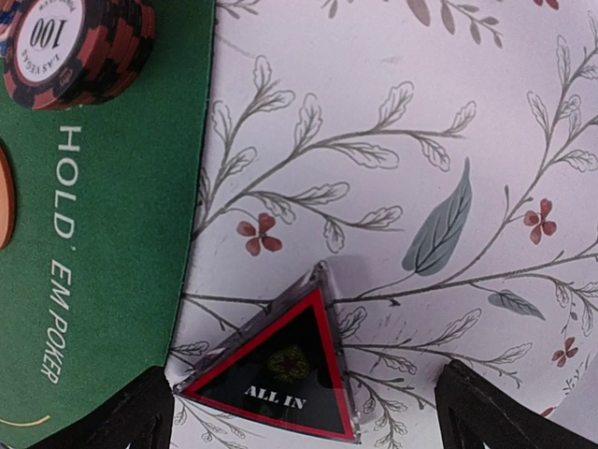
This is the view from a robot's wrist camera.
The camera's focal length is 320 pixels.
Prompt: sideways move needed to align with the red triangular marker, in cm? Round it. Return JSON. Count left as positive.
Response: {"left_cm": 1}

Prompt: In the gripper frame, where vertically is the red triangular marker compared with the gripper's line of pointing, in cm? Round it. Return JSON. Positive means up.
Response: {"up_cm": 1}

